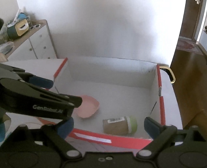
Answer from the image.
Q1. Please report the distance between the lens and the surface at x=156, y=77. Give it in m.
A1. 0.305m.

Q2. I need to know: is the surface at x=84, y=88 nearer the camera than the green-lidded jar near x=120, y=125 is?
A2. No.

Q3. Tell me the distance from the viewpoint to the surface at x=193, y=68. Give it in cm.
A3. 157.5cm.

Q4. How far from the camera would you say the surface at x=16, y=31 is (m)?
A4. 0.777m.

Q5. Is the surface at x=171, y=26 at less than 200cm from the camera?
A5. Yes.

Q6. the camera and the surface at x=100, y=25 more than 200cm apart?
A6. No.

